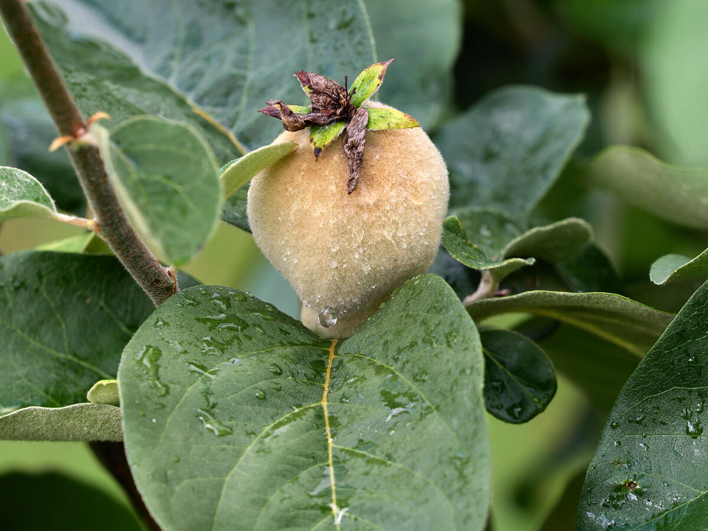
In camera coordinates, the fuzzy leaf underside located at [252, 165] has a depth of 8.0 in.
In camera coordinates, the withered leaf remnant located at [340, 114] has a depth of 8.2 in.
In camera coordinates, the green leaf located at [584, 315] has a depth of 9.6 in.
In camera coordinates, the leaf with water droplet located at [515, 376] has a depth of 9.4 in.
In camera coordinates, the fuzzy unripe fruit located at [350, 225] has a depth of 8.0 in.
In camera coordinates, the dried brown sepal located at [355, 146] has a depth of 8.0 in.
